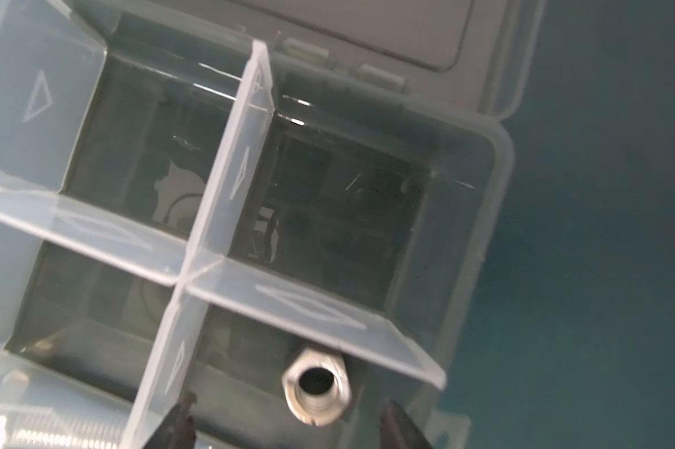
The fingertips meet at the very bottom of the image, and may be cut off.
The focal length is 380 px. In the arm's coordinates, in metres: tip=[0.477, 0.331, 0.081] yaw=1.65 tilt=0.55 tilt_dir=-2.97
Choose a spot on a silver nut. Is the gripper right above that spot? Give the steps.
Silver nut: at (313, 379)
Spot straight below the gripper: (287, 366)
Offset right in the picture ≈ 0.009 m
Offset up in the picture ≈ -0.007 m
Picture right, in the arm's axes = (cos(yaw), sin(yaw)) = (cos(1.65), sin(1.65)) = (-0.079, 0.997)
Picture up, in the arm's axes = (-sin(yaw), cos(yaw)) = (-0.997, -0.079)
Move = offset right · picture right + offset up · picture up = 0.009 · (-0.079, 0.997) + (-0.007) · (-0.997, -0.079) = (0.006, 0.010) m
New position = tip + move = (0.477, 0.331) + (0.006, 0.010) = (0.483, 0.341) m
Length of the move = √(0.006² + 0.010²) = 0.012 m
Lined up (within 0.02 m)? 0.012 < 0.02, so yes
